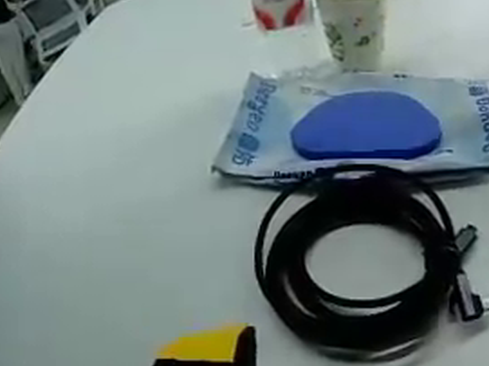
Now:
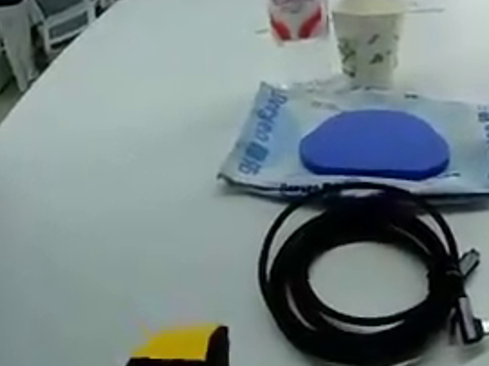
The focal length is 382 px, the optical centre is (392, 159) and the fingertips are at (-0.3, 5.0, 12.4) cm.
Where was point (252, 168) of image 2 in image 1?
[245, 159]
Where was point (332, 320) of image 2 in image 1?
[331, 304]
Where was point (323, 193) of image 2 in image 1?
[316, 178]
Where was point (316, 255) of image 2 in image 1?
[312, 240]
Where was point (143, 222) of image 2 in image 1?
[141, 222]
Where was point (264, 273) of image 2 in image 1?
[260, 262]
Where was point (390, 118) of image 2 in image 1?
[380, 99]
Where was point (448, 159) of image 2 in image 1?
[440, 136]
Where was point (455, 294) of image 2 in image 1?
[453, 272]
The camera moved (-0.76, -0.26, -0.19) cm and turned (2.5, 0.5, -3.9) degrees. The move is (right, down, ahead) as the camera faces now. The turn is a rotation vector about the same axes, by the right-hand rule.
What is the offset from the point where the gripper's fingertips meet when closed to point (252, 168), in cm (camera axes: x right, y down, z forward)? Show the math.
Match in image 1: (245, 159)
Lens distortion: too large to triangulate
Depth by eye ≈ 26.5 cm
Right of the camera ≈ -10.3 cm
Down from the camera ≈ 0.7 cm
From the fingertips = (right, down, depth) - fingertips = (-10.3, 0.7, 26.5) - (-0.3, 5.0, 12.4) = (-10.0, -4.3, 14.1) cm
Between the fingers? no
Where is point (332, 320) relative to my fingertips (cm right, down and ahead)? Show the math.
Match in image 1: (331, 304)
Lens distortion: significant, but it mostly cancels in the depth
Without the rotation = (331, 304) rotated by (-2.5, -0.5, 3.9) degrees = (316, 319)
Disparity in x = 316 - 332 = -16 px
Pixels from centre = 316 - 392 = -76 px
Depth = (focal length * move right - pixels from centre * move ahead) / disparity = (382 * (-0.76) - (-76) * (-0.19)) / (-16) = (-290.32 - 14.44) / (-16) = -304.76 / (-16) = 19.0 cm
Right of the camera ≈ -3.2 cm
Down from the camera ≈ 8.6 cm
From the fingertips = (right, down, depth) - fingertips = (-3.2, 8.6, 19.0) - (-0.3, 5.0, 12.4) = (-2.9, 3.6, 6.6) cm
Between the fingers? no
